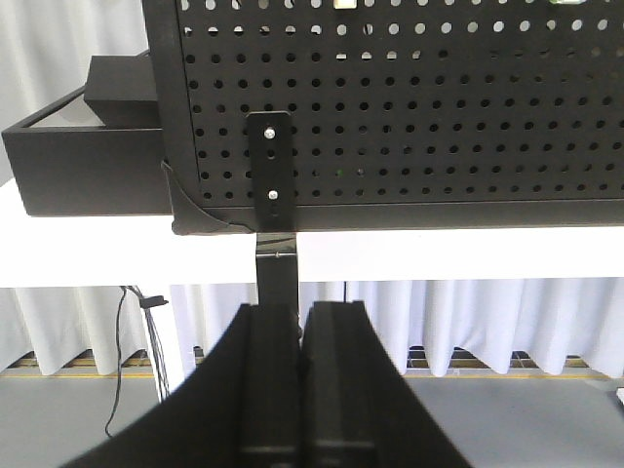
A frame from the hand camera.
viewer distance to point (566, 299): 124.3 cm
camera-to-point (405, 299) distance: 124.5 cm
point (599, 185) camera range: 35.2 cm
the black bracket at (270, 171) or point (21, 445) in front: the black bracket at (270, 171)
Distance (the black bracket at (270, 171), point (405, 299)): 98.0 cm
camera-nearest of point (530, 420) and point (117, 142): point (117, 142)
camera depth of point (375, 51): 30.7 cm
